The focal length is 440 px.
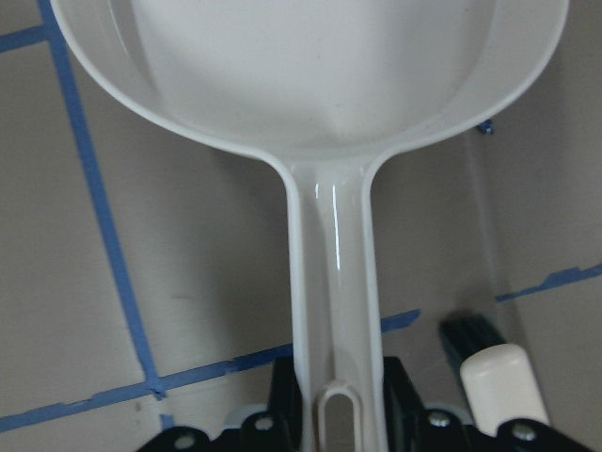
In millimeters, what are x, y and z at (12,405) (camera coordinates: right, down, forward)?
(-199, 122, 297)

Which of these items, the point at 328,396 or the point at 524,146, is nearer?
the point at 328,396

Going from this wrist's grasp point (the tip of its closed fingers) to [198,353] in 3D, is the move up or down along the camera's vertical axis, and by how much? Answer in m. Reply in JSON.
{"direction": "down", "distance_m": 0.028}

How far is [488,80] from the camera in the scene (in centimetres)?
19.5

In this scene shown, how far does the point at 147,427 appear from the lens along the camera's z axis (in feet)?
0.989

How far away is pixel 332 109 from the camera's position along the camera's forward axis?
0.222 m

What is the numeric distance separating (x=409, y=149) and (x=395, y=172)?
0.125 metres

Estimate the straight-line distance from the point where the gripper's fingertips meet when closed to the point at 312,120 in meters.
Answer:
0.128

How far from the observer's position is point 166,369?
0.298m

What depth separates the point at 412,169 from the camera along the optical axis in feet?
0.939

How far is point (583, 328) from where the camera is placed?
0.990ft

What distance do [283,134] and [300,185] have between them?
70 millimetres

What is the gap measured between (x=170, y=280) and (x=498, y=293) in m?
0.221

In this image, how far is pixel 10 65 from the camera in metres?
0.273

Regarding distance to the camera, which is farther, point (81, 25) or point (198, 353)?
point (198, 353)

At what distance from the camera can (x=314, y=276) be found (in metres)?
0.156

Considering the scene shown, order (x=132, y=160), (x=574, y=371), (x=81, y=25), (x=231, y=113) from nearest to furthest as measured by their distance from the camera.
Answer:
(x=81, y=25)
(x=231, y=113)
(x=132, y=160)
(x=574, y=371)

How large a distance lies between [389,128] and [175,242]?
157 mm

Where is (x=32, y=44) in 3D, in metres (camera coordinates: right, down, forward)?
(-0.170, -0.115, 0.272)

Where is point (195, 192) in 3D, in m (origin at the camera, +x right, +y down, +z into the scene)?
(-0.071, -0.023, 0.285)

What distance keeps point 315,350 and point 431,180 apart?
17.4 cm

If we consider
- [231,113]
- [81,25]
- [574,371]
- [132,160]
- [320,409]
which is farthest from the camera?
[574,371]

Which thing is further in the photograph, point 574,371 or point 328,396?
point 574,371

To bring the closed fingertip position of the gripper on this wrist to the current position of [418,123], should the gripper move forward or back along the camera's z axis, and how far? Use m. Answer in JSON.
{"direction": "forward", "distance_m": 0.053}

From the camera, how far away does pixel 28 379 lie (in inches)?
11.64

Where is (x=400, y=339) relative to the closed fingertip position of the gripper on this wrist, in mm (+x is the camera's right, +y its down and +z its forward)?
(54, 19, 139)

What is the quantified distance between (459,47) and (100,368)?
0.966 ft
